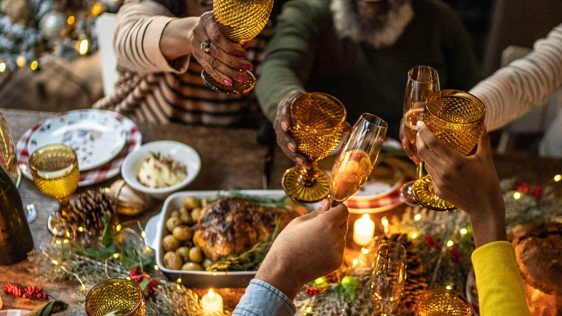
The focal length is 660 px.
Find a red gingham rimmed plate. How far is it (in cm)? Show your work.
Location: (93, 172)
Edge pixels: (16, 156), (141, 143)
Apparent size = √((141 - 16)² + (156 - 143)²) = 126 px
True size ≈ 27.9 cm
Depth = focal length × true size / apparent size = 660 × 27.9 / 126 = 146.1 cm
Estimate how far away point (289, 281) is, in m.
0.962
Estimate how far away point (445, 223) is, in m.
1.338
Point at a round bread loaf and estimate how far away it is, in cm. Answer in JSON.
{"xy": [558, 278], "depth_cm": 109.9}
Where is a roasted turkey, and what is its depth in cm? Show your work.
Location: (237, 225)
Edge pixels: (193, 237), (303, 208)
Apparent size = √((303 - 193)² + (237 - 208)²) = 114 px
True size ≈ 21.9 cm
Depth = focal length × true size / apparent size = 660 × 21.9 / 114 = 126.8 cm
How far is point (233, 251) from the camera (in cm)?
124.2
